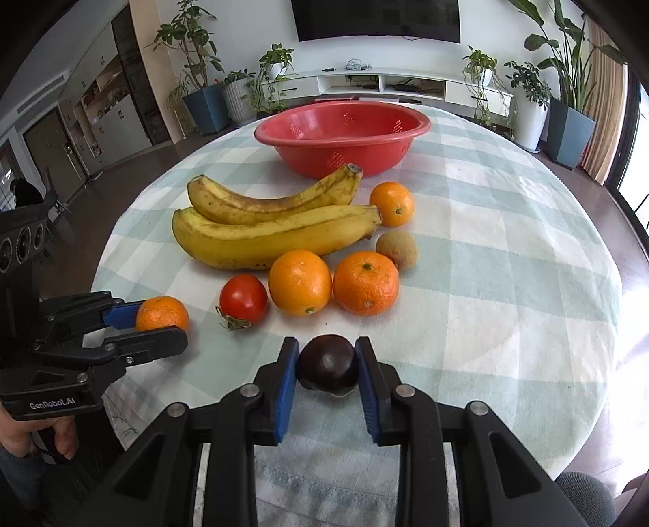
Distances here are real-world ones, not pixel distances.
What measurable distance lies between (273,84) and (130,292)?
2.15 meters

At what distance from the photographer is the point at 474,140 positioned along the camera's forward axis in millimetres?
305

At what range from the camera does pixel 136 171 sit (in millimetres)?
2029

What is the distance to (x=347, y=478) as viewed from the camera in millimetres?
90

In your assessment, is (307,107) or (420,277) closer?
(420,277)

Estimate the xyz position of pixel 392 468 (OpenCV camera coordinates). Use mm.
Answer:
(32, 89, 91)

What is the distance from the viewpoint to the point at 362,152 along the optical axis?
0.633ft

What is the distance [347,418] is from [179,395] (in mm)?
102

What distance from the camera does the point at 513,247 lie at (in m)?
0.17

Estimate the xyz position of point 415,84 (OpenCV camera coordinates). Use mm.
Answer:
(733, -1614, 1458)

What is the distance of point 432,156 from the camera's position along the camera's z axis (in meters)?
0.27

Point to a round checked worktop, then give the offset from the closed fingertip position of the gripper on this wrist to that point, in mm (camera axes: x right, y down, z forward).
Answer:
[507,251], offset (148, -61, 33)

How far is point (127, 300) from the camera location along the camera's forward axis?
0.18m

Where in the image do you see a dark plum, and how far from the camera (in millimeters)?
(329, 361), 101 millimeters

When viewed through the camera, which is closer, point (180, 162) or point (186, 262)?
point (186, 262)

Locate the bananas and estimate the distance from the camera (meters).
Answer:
(276,231), 0.155 meters

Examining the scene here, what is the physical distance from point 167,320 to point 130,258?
0.17 m

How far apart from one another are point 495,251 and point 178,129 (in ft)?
10.92

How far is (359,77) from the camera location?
1579 millimetres

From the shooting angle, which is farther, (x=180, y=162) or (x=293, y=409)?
(x=180, y=162)
